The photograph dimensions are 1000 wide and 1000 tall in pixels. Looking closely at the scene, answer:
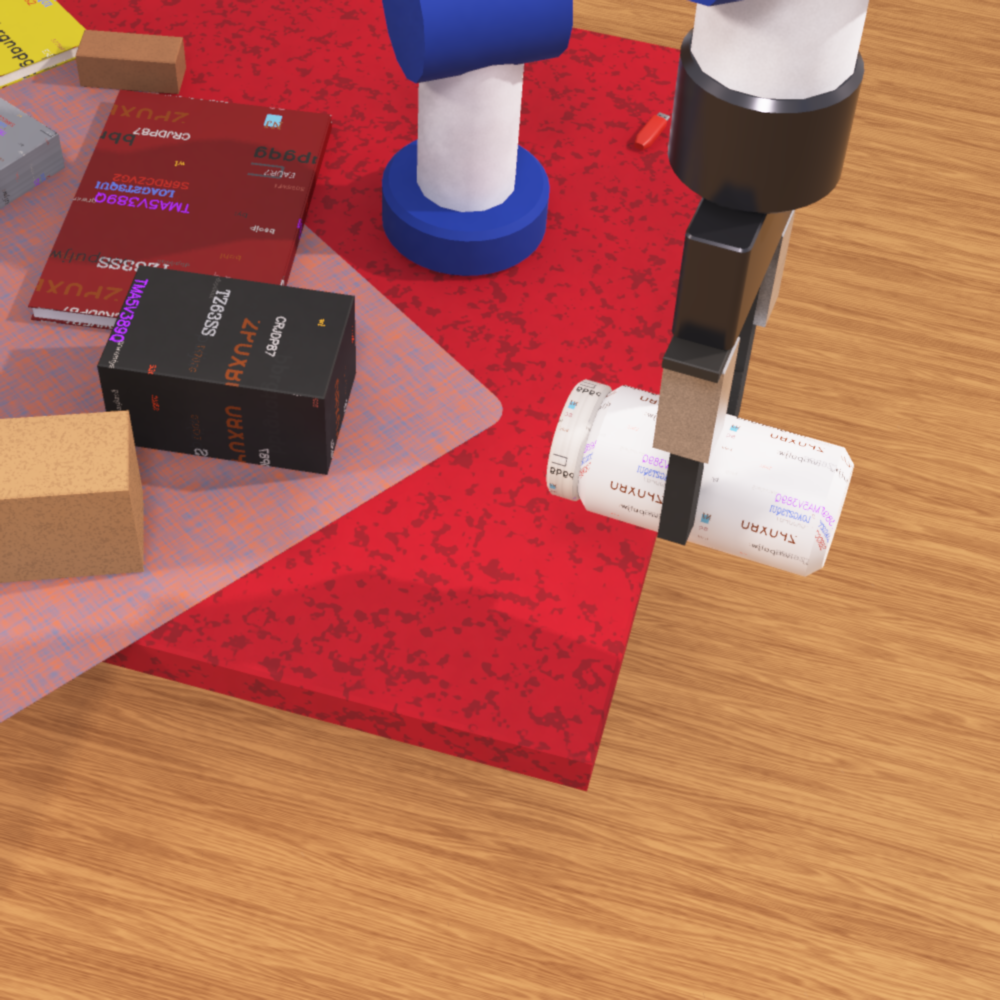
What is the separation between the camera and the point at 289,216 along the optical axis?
1001 mm

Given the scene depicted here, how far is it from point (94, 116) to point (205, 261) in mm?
167

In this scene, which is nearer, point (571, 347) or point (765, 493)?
point (765, 493)

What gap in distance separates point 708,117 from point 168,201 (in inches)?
19.59

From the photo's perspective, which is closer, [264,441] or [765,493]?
[765,493]

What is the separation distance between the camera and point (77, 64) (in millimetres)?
1071

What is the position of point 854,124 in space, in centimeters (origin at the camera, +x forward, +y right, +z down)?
(211.3, 44.8, -47.4)

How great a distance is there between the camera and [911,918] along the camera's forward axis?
4.692ft

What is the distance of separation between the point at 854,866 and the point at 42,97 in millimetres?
919

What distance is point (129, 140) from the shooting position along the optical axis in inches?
40.84

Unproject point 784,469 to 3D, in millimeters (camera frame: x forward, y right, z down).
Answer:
(727, 124, -13)

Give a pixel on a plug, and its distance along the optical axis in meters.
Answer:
(651, 131), 1.076 meters

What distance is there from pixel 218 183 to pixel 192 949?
674 millimetres

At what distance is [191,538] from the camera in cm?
85.9

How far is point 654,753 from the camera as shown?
151.9 cm

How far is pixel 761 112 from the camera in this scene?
0.577 m

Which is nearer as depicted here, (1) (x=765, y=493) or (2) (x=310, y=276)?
(1) (x=765, y=493)

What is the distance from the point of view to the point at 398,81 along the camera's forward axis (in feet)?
3.633
